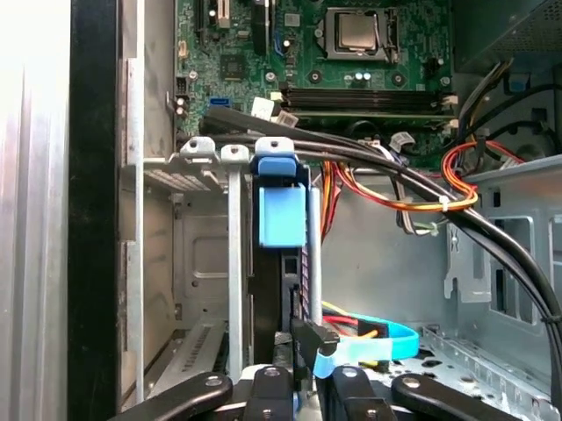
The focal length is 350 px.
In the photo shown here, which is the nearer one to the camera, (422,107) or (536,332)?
(536,332)

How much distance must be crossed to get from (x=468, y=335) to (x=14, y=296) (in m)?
0.39

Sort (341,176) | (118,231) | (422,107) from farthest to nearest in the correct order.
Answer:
(422,107) → (341,176) → (118,231)

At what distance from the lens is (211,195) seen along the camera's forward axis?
30.5 centimetres

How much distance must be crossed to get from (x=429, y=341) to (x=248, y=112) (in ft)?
0.81

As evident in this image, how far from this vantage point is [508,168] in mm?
234

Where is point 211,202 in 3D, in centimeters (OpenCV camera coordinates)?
(-6.2, -1.1, 30.6)

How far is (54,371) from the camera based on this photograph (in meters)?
0.30

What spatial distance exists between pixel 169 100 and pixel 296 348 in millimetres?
219

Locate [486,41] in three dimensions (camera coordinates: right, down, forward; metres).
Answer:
(0.165, -0.140, 0.276)

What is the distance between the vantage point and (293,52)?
0.989ft

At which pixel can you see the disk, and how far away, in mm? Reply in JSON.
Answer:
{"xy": [278, 288], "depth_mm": 158}

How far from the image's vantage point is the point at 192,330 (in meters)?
0.28

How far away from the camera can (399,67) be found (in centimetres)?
30.7

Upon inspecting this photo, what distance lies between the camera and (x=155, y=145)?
0.793ft

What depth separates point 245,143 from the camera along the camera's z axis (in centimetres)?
22.8

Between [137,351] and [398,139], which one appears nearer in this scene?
[137,351]
